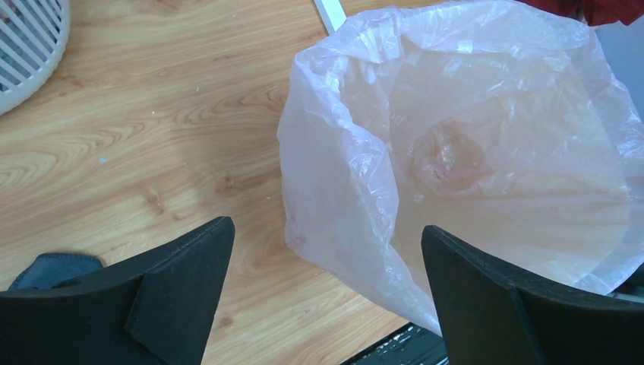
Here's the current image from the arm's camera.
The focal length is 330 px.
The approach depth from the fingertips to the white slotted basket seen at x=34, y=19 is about 23.7 cm.
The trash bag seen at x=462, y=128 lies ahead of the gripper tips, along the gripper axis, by 18.0 cm.
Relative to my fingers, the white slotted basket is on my left.
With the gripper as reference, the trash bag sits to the right.
